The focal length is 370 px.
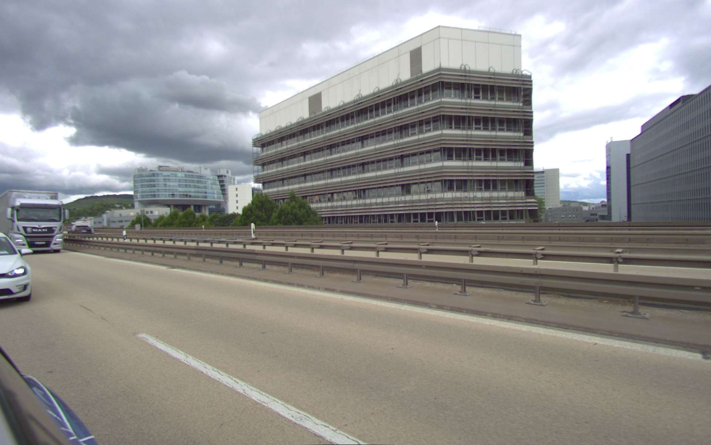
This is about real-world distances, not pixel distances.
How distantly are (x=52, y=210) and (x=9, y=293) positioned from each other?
1985 centimetres

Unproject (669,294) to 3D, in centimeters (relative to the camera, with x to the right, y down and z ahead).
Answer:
(418, 94, 483)

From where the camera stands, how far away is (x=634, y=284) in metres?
5.06

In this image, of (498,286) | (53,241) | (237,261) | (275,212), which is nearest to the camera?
(498,286)

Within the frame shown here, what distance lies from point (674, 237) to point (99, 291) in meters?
21.2

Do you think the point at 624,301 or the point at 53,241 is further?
the point at 53,241

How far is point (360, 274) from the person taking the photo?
31.4 ft

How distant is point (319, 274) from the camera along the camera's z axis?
401 inches

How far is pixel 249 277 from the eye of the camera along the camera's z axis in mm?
10471

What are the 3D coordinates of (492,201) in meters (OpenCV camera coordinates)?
(19.73, -2.66, 51.02)

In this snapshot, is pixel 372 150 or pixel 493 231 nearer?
pixel 493 231

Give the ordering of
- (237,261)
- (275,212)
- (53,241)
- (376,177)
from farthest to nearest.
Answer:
(376,177) > (275,212) > (53,241) > (237,261)

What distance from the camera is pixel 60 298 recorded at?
8161mm

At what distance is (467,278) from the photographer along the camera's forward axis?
6.64 m

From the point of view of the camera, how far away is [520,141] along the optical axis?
54000mm

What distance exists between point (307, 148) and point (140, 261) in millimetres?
59374

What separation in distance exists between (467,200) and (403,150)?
38.0 ft

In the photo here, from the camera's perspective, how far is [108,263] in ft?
55.4

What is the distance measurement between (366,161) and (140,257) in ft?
147

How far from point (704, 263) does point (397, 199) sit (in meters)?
50.9

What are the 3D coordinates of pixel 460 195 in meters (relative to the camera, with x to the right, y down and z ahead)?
(15.25, -3.38, 51.19)

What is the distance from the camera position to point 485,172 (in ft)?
172

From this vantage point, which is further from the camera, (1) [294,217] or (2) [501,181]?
(2) [501,181]
